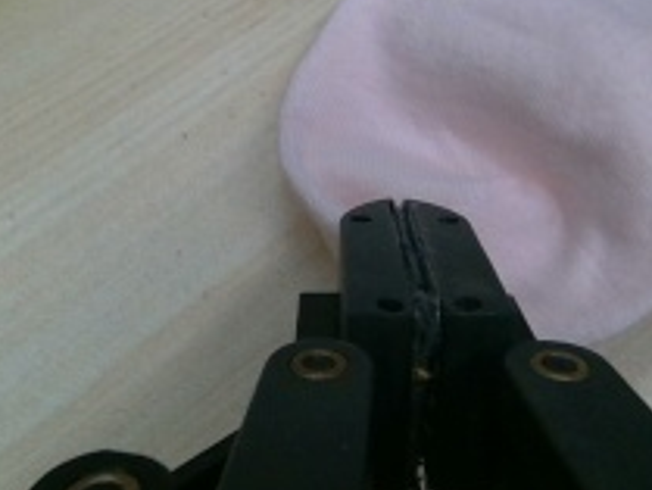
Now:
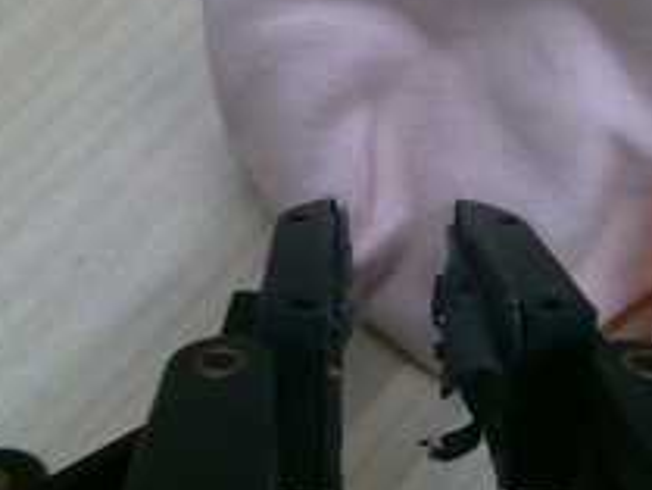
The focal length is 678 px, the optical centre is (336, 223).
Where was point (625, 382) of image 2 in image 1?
on the gripper
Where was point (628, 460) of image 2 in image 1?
on the gripper
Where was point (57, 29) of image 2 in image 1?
out of view
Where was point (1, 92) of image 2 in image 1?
out of view
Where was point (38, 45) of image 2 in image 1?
out of view
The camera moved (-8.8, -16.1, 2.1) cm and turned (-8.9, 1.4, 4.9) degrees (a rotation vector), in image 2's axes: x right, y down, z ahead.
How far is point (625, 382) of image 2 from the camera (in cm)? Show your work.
Match in image 1: it moves with the camera, so can't triangulate
Depth ≈ 6.7 cm
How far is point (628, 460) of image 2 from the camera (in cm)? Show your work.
Match in image 1: it moves with the camera, so can't triangulate
Depth ≈ 6.2 cm
